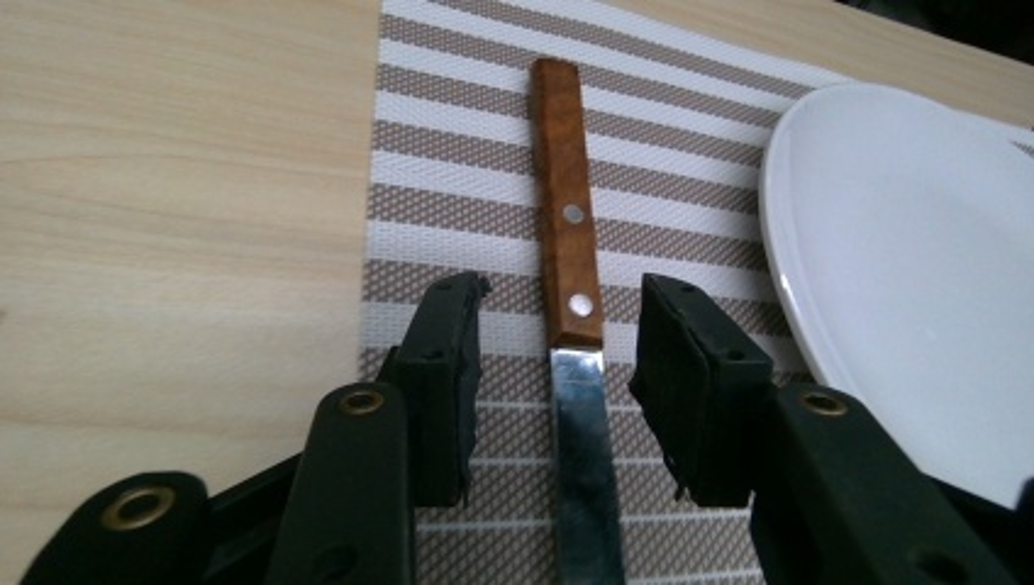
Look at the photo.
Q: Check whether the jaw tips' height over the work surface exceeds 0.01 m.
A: yes
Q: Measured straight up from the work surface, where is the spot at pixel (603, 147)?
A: 0.000 m
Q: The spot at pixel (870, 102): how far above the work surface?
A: 0.017 m
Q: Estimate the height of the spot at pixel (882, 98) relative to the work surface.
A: 0.018 m
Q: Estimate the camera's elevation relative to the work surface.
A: 0.116 m
